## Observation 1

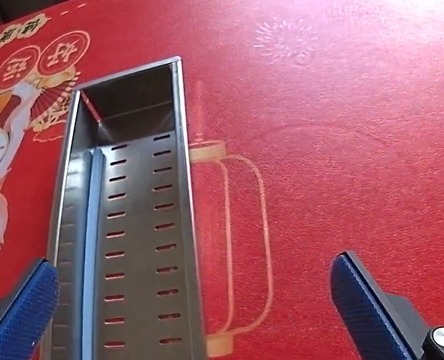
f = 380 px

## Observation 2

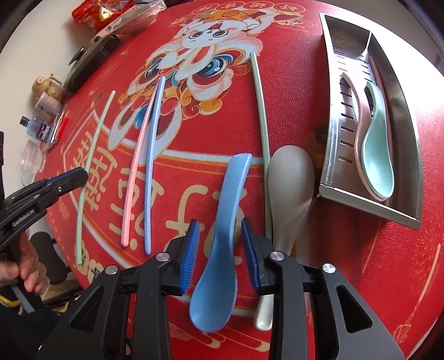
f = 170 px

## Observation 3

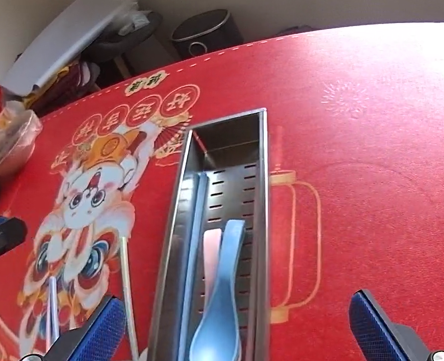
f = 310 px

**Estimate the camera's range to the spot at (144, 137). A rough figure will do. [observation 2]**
about 7 inches

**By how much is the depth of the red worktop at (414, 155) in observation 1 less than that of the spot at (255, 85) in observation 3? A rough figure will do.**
8 inches

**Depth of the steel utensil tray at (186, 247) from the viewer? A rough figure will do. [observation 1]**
about 8 inches

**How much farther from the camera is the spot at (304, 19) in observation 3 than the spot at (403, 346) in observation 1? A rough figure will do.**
41 inches

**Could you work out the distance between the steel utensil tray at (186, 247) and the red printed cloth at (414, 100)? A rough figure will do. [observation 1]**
about 8 inches

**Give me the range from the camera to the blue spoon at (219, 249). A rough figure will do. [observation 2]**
about 5 inches

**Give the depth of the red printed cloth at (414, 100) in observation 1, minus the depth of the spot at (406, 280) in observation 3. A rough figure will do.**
3 inches

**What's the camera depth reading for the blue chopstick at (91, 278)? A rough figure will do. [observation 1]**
about 10 inches

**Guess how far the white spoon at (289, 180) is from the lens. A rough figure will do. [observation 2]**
about 4 inches

